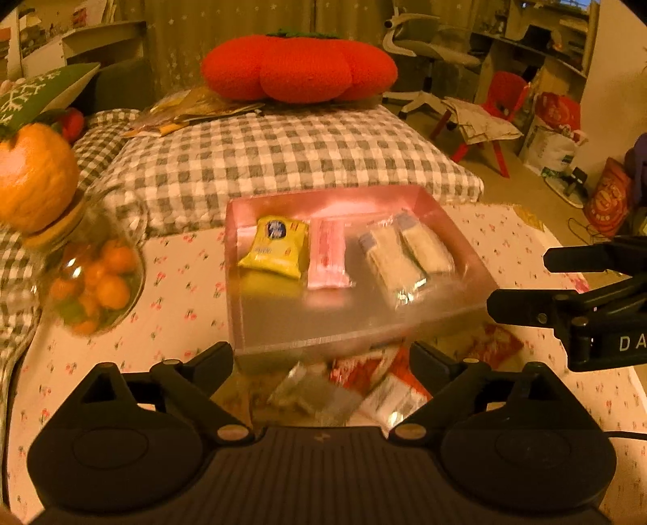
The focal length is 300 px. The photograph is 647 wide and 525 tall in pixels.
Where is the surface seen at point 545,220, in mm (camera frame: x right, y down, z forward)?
(960, -233, 1010)

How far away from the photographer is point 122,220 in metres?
0.314

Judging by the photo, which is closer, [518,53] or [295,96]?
[295,96]

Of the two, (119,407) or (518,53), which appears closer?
(119,407)

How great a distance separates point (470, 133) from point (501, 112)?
33.8 cm

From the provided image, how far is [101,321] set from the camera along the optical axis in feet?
0.833

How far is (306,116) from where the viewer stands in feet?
1.451

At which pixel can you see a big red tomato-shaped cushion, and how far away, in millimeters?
(299, 67), 368 millimeters

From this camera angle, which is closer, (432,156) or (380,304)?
(380,304)

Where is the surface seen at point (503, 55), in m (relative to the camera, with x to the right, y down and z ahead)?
(1.293, -1.554, 1.396)

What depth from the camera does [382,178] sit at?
0.393 metres

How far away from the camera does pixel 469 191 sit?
441 mm

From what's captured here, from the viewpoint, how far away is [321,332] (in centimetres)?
27.5

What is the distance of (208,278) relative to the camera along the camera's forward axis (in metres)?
0.313

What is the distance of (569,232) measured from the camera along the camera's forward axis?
977 mm

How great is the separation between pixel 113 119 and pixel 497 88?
1.585 m

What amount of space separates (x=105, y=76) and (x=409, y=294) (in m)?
0.804

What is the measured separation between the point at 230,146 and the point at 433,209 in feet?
0.922

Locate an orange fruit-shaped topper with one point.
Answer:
(34, 178)

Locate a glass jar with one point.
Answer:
[95, 279]
